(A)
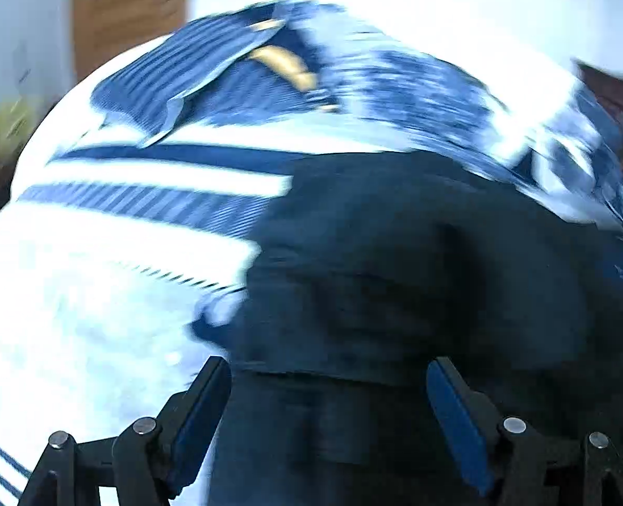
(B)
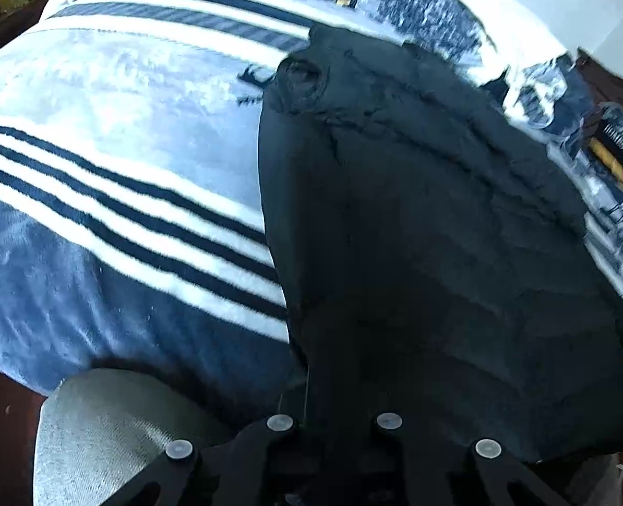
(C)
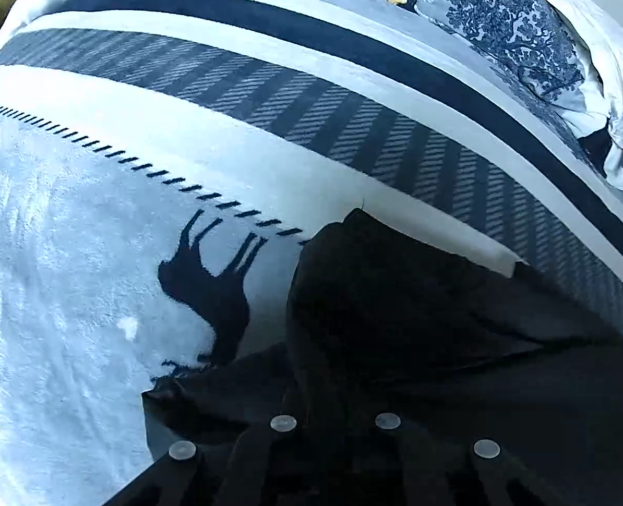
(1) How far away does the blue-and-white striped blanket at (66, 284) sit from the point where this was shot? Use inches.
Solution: 5.5 inches
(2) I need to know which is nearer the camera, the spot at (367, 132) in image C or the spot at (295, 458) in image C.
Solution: the spot at (295, 458) in image C
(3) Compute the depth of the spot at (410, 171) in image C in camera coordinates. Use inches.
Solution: 9.5 inches
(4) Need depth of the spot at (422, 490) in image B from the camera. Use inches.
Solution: 1.9 inches
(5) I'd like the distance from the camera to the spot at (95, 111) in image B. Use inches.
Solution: 9.6 inches
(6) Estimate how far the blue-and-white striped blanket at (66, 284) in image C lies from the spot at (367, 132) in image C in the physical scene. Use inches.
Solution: 9.5 inches
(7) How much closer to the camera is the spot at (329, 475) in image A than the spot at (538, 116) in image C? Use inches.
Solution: 10.2 inches
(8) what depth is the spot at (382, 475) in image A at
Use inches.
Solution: 6.2 inches
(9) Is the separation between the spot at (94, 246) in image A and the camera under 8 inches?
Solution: nope
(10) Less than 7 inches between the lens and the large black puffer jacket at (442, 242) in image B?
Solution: nope
